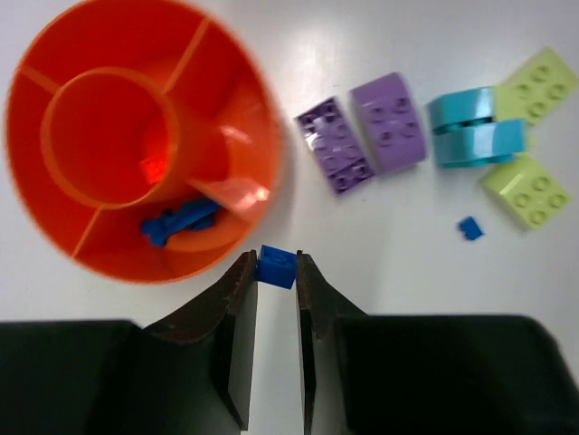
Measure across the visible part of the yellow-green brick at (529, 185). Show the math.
Actual span ≈ 3.4 cm
Endpoints: (508, 208), (545, 170)
Span in pixels = √((545 − 508)² + (208 − 170)²) = 53 px
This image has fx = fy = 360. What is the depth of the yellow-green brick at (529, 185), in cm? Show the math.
Depth = focal length × actual span ÷ span in pixels = 360 × 3.4 ÷ 53 = 23.1 cm
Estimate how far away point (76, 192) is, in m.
0.164
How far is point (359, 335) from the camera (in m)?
0.039
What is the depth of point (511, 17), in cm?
24.4
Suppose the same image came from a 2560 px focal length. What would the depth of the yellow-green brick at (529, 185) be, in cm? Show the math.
Depth = focal length × actual span ÷ span in pixels = 2560 × 3.4 ÷ 53 = 164.2 cm
